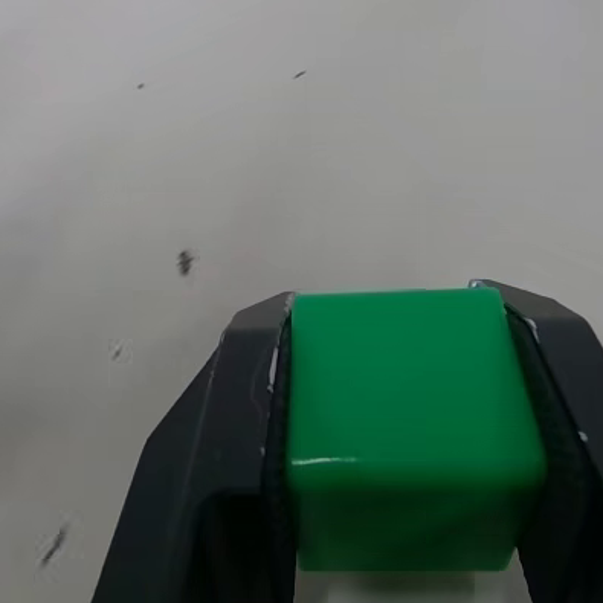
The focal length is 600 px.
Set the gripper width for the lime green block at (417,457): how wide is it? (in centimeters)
Around 3 centimeters.
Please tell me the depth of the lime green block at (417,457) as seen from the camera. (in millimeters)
Around 64 millimeters.
